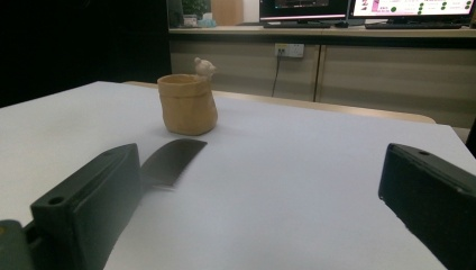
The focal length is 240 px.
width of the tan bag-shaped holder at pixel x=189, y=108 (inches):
3.0
